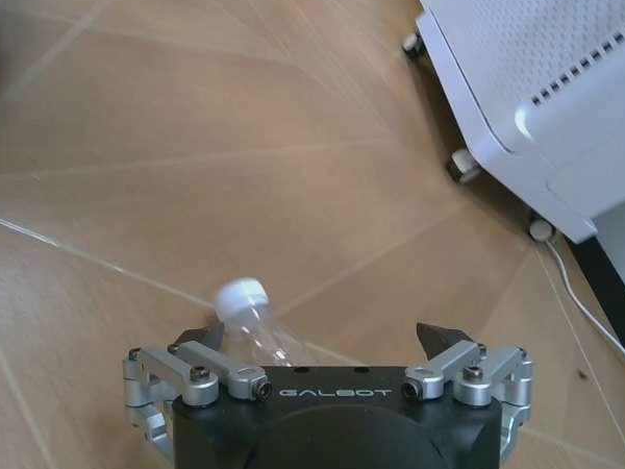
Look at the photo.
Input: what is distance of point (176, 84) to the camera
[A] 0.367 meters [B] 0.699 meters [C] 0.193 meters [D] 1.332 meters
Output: A
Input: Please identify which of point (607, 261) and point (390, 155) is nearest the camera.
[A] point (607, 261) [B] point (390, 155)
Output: B
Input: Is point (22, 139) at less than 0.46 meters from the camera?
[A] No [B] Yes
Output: B
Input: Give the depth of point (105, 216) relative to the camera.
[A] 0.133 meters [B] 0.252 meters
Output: B
